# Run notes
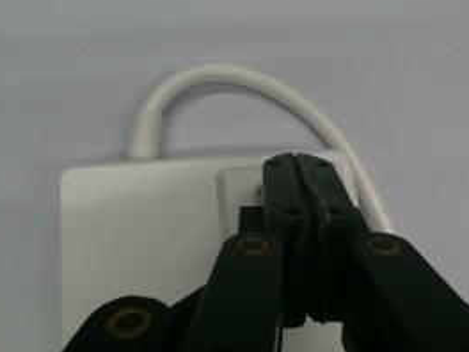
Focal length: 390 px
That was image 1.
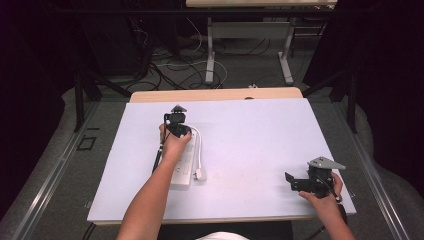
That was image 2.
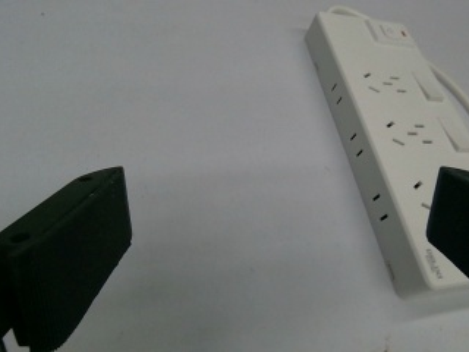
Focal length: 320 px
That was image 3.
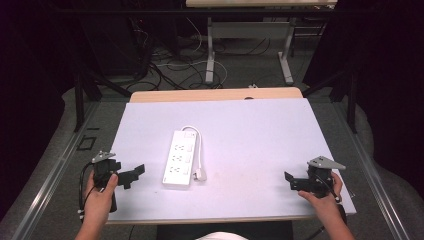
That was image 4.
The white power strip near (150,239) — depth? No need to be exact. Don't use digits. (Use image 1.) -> eleven centimetres
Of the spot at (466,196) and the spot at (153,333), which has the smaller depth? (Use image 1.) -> the spot at (153,333)
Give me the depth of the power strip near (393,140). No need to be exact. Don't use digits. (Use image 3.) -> nineteen centimetres
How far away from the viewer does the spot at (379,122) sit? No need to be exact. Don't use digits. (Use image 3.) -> twenty centimetres
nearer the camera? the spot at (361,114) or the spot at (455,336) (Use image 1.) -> the spot at (455,336)
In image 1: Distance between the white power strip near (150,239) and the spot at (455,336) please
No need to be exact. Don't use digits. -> eight centimetres
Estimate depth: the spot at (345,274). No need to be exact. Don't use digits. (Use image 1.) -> seven centimetres
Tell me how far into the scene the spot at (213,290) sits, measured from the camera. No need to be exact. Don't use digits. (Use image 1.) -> six centimetres
